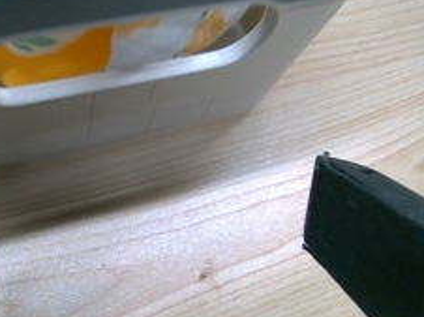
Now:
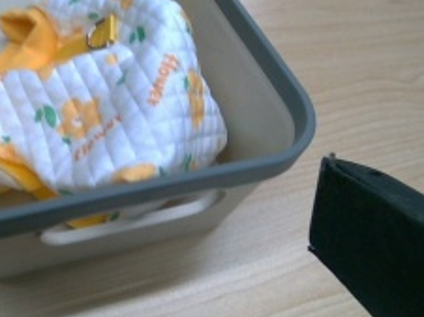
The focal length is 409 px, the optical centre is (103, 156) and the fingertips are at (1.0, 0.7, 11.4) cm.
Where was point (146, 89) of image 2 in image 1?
out of view
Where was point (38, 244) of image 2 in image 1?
out of view
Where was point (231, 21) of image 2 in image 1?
out of view
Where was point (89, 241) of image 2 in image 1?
[55, 103]
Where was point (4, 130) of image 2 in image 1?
out of view
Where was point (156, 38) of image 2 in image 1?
out of view
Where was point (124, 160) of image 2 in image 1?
out of view
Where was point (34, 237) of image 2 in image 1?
out of view
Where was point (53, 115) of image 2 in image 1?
out of view
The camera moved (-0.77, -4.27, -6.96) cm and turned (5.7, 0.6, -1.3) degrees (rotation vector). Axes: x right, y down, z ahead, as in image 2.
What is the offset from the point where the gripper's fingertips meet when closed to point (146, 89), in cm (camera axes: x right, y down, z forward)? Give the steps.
Same point in image 1: out of view, so can't triangulate
Depth ≈ 19.5 cm
Right of the camera = (x - centre x) · depth / focal length = (146 - 103) · 19.5 / 409 = 2.1 cm
Down from the camera = (y - centre y) · depth / focal length = (89 - 156) · 19.5 / 409 = -3.2 cm
Offset = (right, down, depth) - fingertips = (2.1, -3.2, 19.5) - (1.0, 0.7, 11.4) = (1.1, -3.9, 8.1) cm
Is that point where the fingertips would close? no
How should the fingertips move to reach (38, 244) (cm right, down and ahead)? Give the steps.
Same point in image 1: out of view, so can't triangulate
Depth ≈ 18.5 cm
Right of the camera = (x - centre x) · depth / focal length = (38 - 103) · 18.5 / 409 = -2.9 cm
Down from the camera = (y - centre y) · depth / focal length = (244 - 156) · 18.5 / 409 = 4.0 cm
Offset = (right, down, depth) - fingertips = (-2.9, 4.0, 18.5) - (1.0, 0.7, 11.4) = (-3.9, 3.3, 7.1) cm
Is that point where the fingertips would close? no
